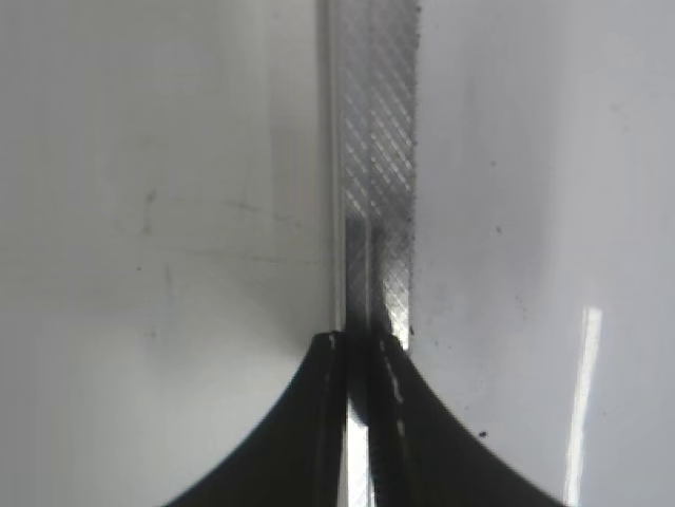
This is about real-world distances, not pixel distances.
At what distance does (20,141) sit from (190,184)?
0.111 feet

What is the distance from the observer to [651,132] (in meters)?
0.125

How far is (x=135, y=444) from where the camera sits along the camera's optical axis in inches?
4.93

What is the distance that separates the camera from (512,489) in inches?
2.53

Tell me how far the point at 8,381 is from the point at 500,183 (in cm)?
12.0

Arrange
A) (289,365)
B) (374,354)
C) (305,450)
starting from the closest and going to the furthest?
(305,450)
(374,354)
(289,365)

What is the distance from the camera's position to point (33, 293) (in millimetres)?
114

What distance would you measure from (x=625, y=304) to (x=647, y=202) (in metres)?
0.027

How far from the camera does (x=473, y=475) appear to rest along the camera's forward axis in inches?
2.66

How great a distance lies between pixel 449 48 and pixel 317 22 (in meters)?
0.029

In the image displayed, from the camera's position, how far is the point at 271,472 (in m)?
0.068

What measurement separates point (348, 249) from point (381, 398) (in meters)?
0.034

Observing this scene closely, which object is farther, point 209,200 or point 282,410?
point 209,200

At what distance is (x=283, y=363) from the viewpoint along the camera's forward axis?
126 millimetres

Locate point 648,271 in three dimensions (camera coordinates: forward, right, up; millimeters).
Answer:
(133, 79, -9)

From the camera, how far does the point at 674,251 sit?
133 millimetres

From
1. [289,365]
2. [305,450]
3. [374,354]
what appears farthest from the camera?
[289,365]

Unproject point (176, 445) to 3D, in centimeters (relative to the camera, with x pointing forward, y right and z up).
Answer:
(12.7, -3.9, -5.1)

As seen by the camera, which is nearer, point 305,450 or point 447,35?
point 305,450

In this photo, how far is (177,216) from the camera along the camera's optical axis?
11.5 centimetres

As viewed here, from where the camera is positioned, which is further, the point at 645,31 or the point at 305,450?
the point at 645,31

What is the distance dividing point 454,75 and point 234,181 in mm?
54

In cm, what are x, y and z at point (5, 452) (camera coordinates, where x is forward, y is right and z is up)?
(12.1, -7.7, -5.0)
